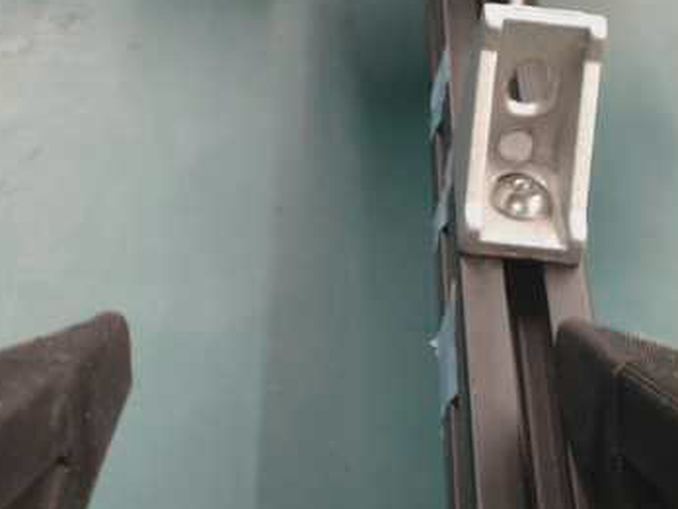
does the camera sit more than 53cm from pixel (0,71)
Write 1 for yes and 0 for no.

0

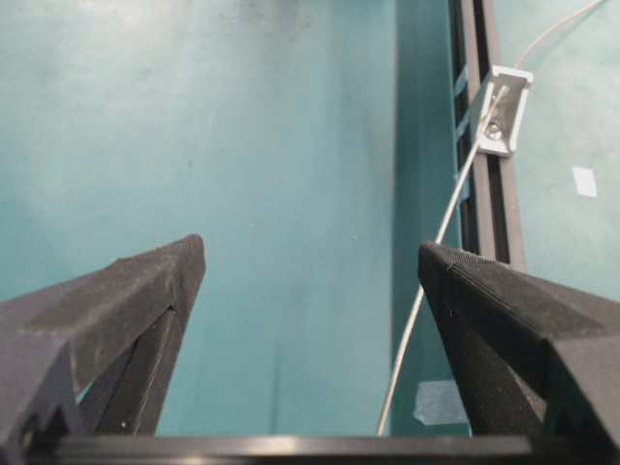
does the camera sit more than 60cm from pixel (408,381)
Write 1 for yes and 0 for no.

0

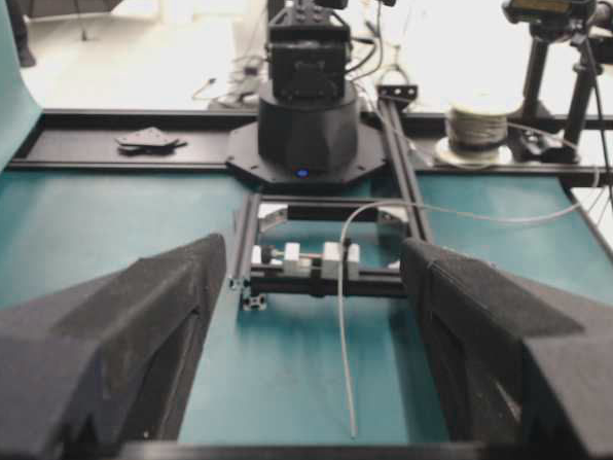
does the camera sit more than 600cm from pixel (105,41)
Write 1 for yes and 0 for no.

0

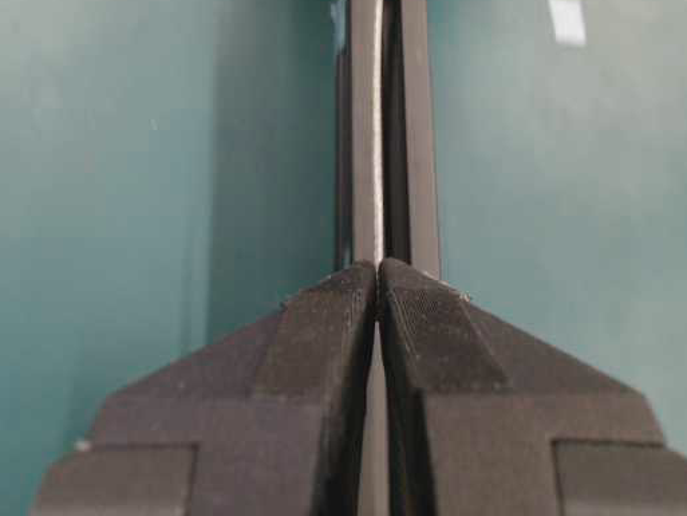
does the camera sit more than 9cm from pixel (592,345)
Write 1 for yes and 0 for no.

1

